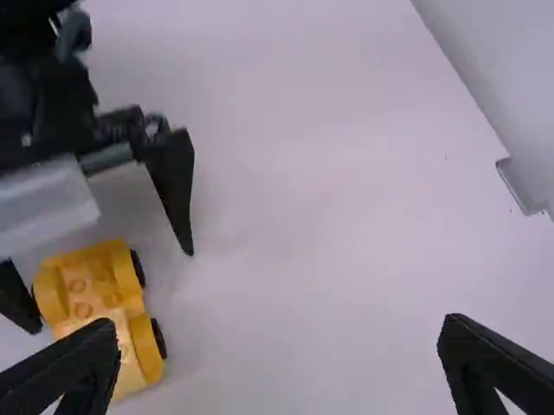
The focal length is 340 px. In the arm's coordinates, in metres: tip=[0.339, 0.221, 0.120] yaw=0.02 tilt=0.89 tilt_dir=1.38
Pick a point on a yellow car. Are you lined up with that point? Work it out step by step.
Yellow car: pixel (83, 285)
Where the gripper would land if lowered vertically: (226, 350)
Offset right in the picture ≈ -0.092 m
Offset up in the picture ≈ 0.037 m
Picture right, in the arm's axes = (cos(yaw), sin(yaw)) = (cos(0.02), sin(0.02)) = (1.000, 0.020)
Picture up, in the arm's axes = (-sin(yaw), cos(yaw)) = (-0.020, 1.000)
Move = offset right * picture right + offset up * picture up = -0.092 * (1.000, 0.020) + 0.037 * (-0.020, 1.000) = (-0.093, 0.035) m
Target = tip + move = (0.339, 0.221) + (-0.093, 0.035) = (0.246, 0.256) m
Distance to move = sqrt((-0.093)^2 + 0.035^2) = 0.099 m
Lined up (within 0.02 m)? 0.099 >= 0.02, so no
